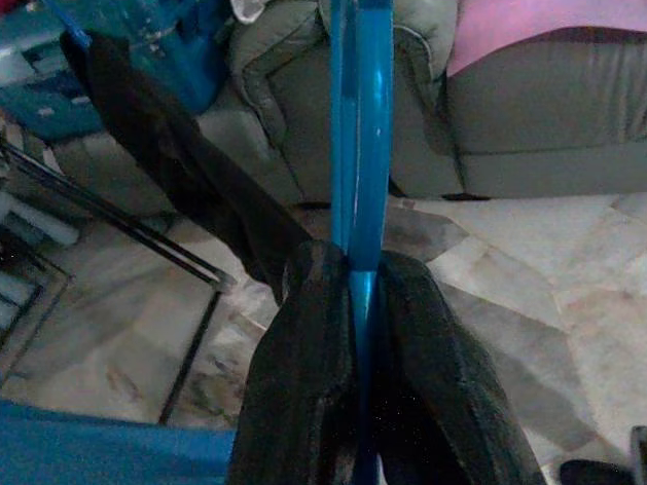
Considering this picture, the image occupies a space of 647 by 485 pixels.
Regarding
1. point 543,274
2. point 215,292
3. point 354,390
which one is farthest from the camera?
point 215,292

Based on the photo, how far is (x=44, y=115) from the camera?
970 millimetres

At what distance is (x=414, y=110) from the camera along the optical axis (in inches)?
33.02

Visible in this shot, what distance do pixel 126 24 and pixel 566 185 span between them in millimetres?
948

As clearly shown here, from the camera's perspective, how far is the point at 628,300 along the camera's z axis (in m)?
0.811

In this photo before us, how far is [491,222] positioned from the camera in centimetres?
98.3

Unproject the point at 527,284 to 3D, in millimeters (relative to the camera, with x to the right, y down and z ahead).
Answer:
(433, 89, 878)

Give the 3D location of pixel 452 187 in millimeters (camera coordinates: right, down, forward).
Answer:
(310, -132, 997)

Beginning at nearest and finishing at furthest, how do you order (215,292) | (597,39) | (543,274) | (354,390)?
(354,390) < (597,39) < (543,274) < (215,292)

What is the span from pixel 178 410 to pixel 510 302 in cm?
78.5

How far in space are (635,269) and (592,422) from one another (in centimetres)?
33.5

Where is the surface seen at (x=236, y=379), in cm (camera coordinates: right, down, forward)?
(-20.3, 32.1, 97.0)

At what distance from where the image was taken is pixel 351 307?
0.074m

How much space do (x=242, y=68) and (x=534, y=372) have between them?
0.815m

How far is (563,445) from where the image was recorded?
696 mm

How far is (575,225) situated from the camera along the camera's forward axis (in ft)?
3.016

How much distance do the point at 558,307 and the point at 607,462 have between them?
284 millimetres

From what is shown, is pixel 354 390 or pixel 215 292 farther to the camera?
pixel 215 292

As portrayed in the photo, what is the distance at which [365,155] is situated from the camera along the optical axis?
7.1 cm

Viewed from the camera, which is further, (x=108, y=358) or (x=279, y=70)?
(x=108, y=358)

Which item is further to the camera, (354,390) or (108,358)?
(108,358)

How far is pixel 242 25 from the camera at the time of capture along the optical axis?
2.604 ft

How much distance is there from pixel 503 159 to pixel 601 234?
0.896 ft
